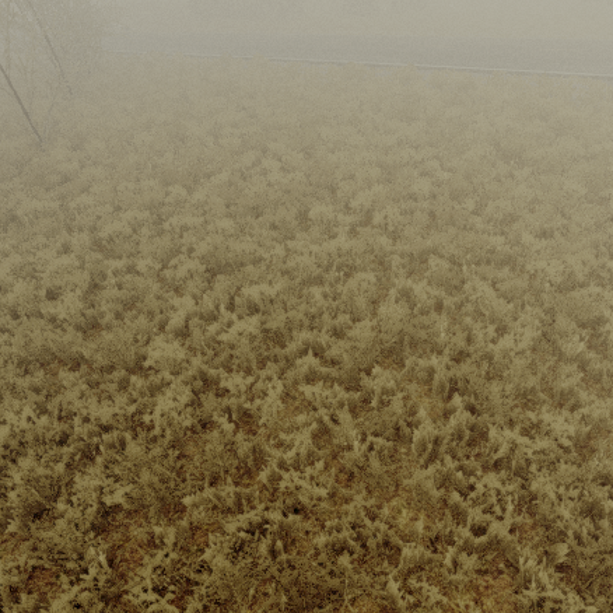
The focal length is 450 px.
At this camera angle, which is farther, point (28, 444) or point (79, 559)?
point (28, 444)

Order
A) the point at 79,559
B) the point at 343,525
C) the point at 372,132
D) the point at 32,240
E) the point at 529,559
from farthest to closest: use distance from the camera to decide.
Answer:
the point at 372,132 > the point at 32,240 > the point at 79,559 > the point at 343,525 > the point at 529,559

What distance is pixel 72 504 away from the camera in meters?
5.24

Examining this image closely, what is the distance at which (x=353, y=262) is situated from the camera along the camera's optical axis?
7.93m

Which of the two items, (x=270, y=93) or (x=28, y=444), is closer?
(x=28, y=444)

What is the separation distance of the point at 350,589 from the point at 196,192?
8.69m

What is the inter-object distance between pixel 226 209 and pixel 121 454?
19.4ft

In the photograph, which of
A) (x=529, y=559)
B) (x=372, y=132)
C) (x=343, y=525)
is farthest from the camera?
(x=372, y=132)

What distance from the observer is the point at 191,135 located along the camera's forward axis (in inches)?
567

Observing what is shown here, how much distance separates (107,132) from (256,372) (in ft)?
39.8

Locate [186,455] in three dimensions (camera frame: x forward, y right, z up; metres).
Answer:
(5.66, -1.46, -1.83)

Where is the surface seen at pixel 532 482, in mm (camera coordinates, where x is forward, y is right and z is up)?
(4278, 2228, -1724)

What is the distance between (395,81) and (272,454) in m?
16.3

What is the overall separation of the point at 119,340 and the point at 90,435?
146cm

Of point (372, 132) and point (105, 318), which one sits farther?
point (372, 132)

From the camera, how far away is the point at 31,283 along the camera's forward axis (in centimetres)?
821

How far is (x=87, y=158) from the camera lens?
14.1m

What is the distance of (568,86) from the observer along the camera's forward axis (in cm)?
1409

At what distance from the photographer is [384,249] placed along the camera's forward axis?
8.29m

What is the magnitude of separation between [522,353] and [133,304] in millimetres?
6536

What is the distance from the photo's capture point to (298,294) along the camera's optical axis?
792 centimetres

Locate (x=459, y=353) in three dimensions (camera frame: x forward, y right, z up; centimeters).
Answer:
(643, 226, -68)
